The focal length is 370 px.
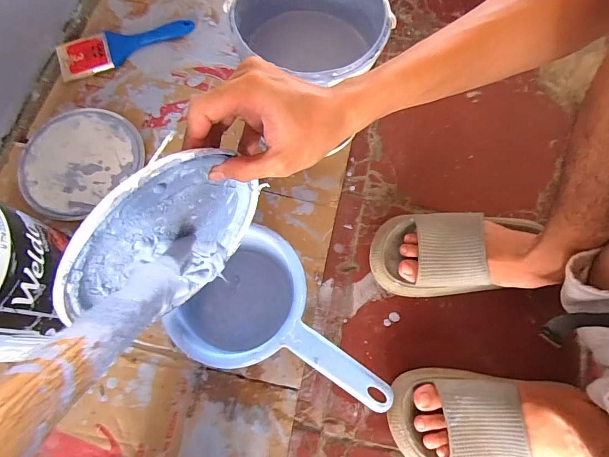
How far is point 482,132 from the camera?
1.924ft

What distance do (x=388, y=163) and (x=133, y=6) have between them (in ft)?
1.685

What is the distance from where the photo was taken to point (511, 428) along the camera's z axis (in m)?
0.391

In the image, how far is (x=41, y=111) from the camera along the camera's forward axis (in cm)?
56.5

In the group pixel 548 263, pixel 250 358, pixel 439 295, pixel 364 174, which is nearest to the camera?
pixel 250 358

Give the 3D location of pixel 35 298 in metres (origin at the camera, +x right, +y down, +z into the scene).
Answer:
(-0.281, 0.073, 0.382)

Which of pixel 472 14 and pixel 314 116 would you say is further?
pixel 472 14

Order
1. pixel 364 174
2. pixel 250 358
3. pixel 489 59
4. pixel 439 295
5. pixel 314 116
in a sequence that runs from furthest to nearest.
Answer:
pixel 364 174 → pixel 439 295 → pixel 250 358 → pixel 489 59 → pixel 314 116

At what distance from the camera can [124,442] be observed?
44.1 centimetres

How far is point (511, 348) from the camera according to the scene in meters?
0.482

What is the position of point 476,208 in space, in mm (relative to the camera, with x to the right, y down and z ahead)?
(258, -29, 548)

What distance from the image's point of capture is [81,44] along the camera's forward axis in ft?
1.922

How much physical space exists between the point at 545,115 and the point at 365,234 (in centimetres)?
36.1

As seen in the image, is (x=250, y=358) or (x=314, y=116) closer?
(x=314, y=116)

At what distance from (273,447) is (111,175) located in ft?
1.405

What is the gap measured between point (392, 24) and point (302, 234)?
0.281 metres

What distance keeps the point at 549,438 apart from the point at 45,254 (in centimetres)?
57.4

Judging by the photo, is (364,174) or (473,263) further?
(364,174)

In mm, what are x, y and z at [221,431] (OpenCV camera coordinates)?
(-100, 245, 441)

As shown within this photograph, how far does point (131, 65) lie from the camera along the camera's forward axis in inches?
23.35

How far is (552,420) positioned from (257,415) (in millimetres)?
325

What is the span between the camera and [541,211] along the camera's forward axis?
543 mm

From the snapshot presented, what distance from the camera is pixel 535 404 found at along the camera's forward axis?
1.280ft
